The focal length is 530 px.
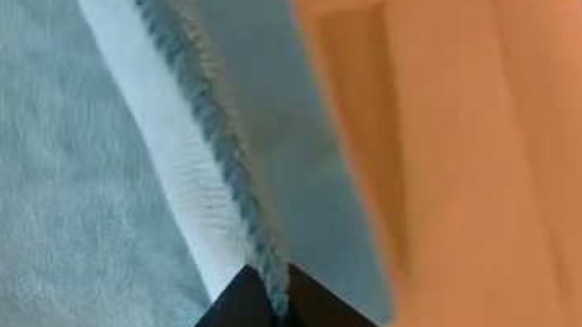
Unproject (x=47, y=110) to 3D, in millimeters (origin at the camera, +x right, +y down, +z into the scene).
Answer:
(-93, -20, 192)

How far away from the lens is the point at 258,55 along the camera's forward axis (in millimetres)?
216

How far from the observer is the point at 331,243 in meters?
0.222

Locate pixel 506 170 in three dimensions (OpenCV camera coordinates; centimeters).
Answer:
(9.7, 0.4, 25.2)

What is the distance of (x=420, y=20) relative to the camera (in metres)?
0.242

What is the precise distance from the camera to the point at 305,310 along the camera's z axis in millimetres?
81

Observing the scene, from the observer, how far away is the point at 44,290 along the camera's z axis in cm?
18.9

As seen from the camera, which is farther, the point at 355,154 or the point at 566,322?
the point at 566,322

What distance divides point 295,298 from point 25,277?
145 millimetres

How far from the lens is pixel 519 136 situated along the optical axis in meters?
0.255

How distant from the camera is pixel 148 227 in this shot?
8.01 inches

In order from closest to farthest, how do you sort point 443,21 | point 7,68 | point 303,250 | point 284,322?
point 284,322 < point 7,68 < point 303,250 < point 443,21

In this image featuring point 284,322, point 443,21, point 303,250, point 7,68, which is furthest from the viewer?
point 443,21

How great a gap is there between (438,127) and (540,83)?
0.057m

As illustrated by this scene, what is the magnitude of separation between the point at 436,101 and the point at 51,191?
16.8 cm

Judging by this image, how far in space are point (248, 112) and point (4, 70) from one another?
94 millimetres

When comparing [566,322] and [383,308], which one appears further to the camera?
[566,322]

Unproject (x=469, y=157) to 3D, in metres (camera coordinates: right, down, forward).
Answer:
(0.079, -0.002, 0.247)

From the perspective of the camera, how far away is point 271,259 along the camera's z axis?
0.319ft

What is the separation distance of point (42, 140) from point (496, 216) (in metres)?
0.199

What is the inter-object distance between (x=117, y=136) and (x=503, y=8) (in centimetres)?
18.3

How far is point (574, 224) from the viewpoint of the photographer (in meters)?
0.263
